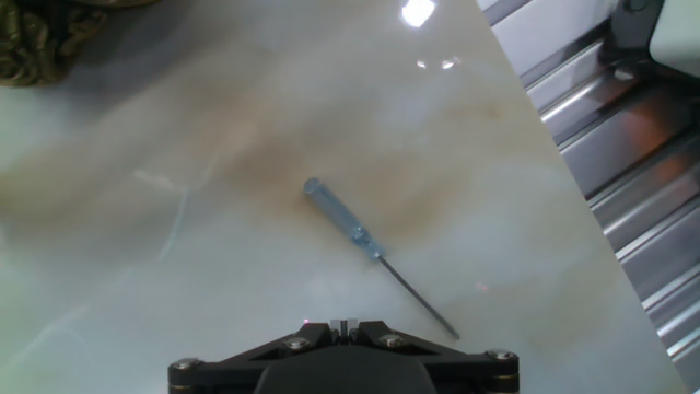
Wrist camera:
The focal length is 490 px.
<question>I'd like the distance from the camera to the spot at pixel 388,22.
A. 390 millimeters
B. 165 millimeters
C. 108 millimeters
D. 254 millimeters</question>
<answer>D.</answer>
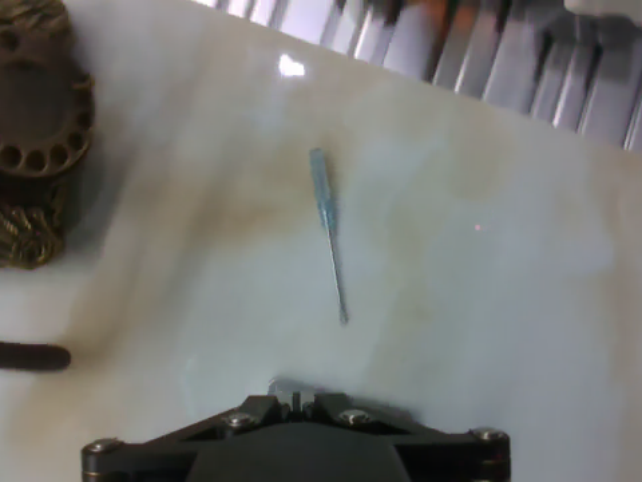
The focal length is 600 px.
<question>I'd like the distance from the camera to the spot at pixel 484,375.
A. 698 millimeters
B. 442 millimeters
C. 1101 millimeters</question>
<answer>B.</answer>
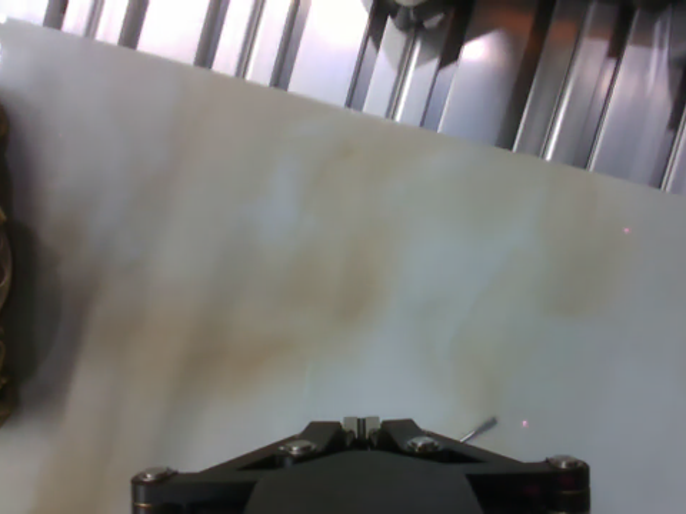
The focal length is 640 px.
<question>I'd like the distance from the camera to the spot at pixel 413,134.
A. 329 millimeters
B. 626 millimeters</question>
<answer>A.</answer>
